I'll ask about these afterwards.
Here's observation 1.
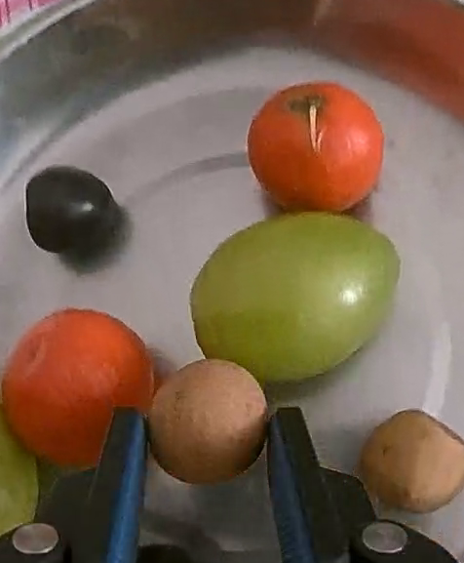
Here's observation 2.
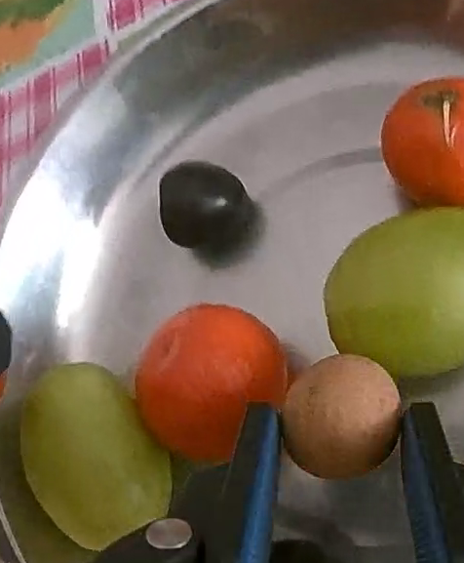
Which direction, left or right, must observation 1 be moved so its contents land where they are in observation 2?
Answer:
right
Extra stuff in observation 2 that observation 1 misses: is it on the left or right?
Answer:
left
